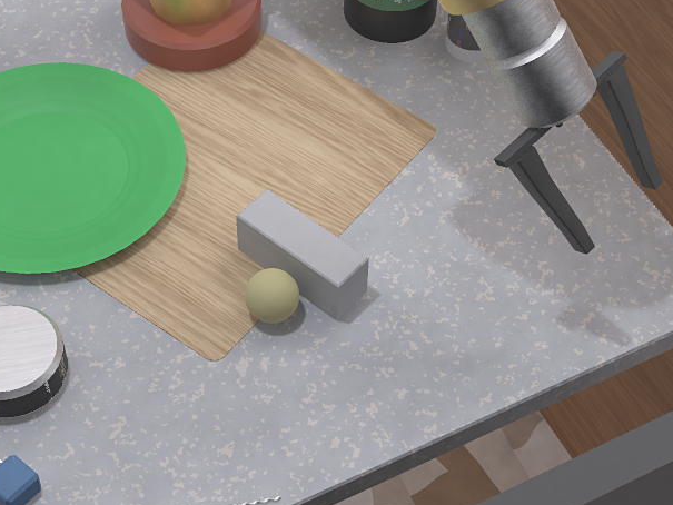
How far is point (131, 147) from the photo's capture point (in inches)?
47.34

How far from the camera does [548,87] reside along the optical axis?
36.96 inches

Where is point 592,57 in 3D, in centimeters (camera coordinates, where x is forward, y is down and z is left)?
(150.4, -21.0, -27.6)

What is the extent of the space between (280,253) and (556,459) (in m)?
0.961

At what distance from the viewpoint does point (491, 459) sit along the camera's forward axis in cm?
194.2

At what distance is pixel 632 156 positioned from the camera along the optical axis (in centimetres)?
102.3

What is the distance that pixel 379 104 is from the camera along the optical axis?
4.094ft

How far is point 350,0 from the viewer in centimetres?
128.3

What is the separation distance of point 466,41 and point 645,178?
0.293 metres

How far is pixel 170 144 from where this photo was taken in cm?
119.5

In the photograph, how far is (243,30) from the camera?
1255 millimetres

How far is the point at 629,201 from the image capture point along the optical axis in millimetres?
1187

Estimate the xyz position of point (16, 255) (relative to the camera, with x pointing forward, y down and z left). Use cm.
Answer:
(112.2, 0.2, 25.7)

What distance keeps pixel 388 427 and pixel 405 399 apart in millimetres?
28

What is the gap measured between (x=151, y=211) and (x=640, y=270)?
15.90 inches

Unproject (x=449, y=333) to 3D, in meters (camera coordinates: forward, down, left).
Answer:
(1.101, 0.064, -0.090)
